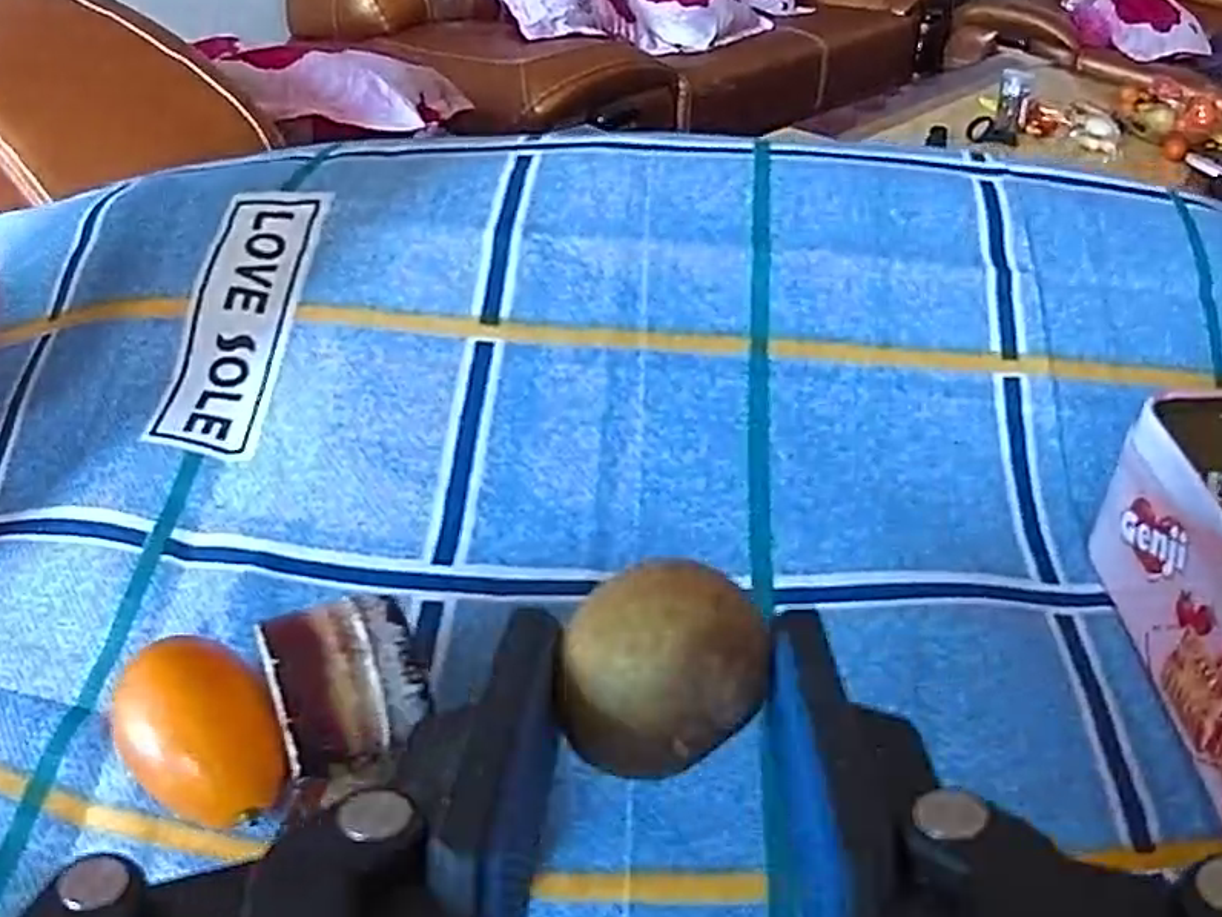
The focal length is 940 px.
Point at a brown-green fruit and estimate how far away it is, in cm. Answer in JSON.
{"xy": [663, 688], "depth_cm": 10.7}
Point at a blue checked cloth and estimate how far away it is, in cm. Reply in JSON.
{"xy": [630, 427], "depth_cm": 25.8}
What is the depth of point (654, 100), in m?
2.023
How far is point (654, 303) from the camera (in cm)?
27.9
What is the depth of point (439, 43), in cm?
194.2
